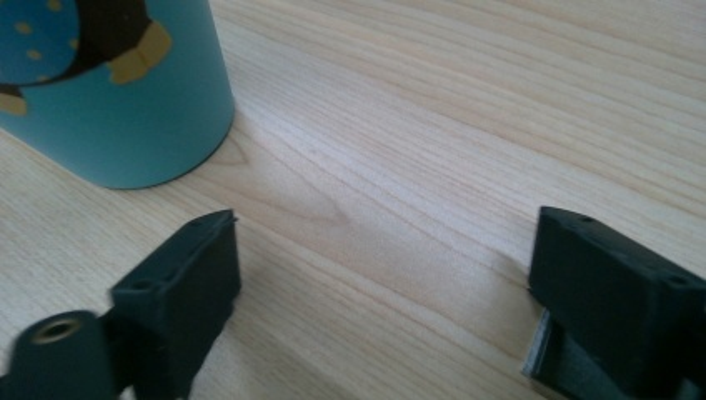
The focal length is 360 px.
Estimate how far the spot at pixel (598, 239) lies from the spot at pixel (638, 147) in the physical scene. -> ~3.3 inches.
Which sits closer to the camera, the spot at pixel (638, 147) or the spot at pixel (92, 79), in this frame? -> The spot at pixel (92, 79).
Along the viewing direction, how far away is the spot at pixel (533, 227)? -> ~4.4 inches.
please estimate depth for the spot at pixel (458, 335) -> ~3.8 inches.
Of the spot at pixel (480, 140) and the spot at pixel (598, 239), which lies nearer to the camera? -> The spot at pixel (598, 239).
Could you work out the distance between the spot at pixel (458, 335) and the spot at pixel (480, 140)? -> ~2.7 inches.
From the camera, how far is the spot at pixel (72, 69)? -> ~2.9 inches.
